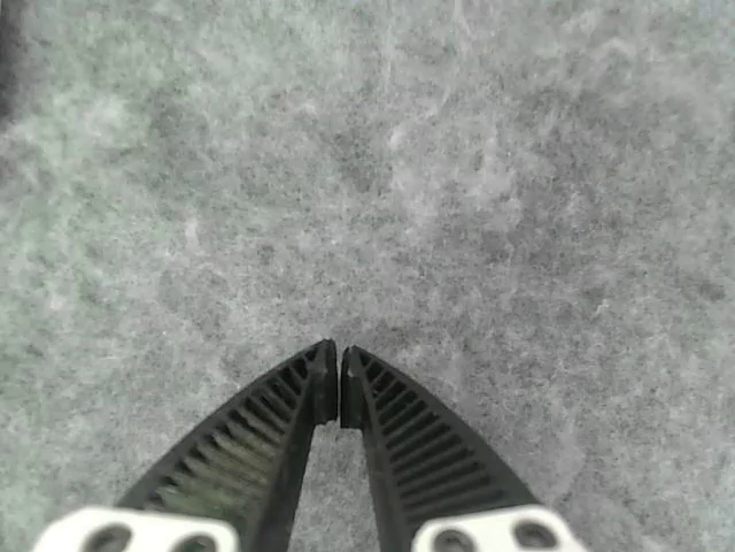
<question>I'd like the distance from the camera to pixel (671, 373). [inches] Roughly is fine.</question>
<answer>6 inches</answer>
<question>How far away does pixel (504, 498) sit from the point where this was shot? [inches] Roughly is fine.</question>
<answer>3 inches</answer>
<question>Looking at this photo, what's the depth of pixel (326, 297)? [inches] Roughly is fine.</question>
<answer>5 inches</answer>
